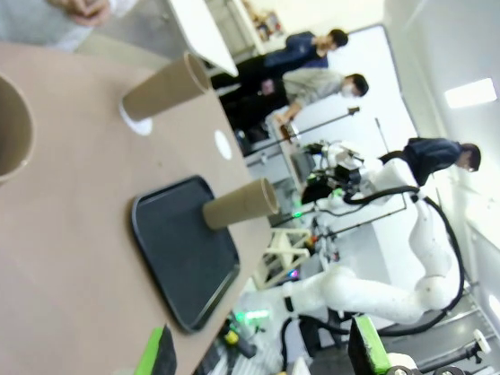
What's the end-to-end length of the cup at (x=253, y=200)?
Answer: 6.7 in
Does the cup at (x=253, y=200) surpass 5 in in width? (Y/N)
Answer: N
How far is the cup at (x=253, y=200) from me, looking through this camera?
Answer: 27.5 in
